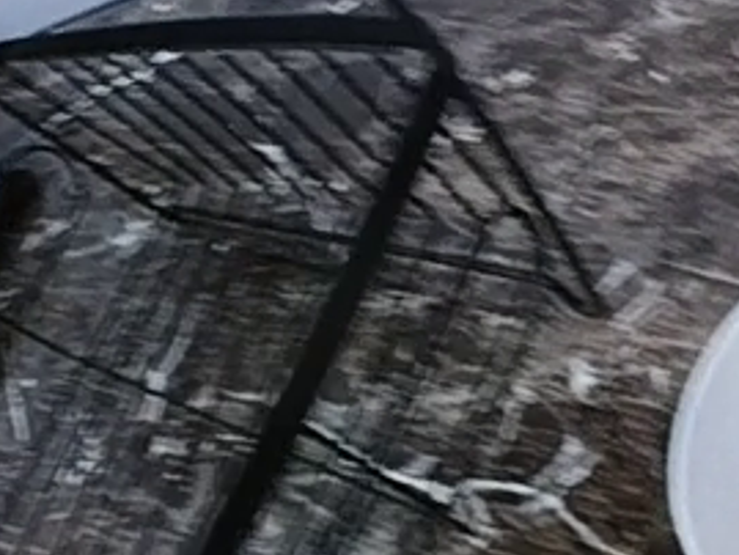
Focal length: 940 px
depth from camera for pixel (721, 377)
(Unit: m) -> 0.251 metres.
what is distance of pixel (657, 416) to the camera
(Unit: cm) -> 32.7 centimetres.
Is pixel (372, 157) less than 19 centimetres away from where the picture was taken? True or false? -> False.
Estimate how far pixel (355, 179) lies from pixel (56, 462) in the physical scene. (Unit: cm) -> 23.1 centimetres.
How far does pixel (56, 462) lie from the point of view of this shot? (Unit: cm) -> 50.4 centimetres.
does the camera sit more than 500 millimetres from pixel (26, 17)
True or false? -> True.
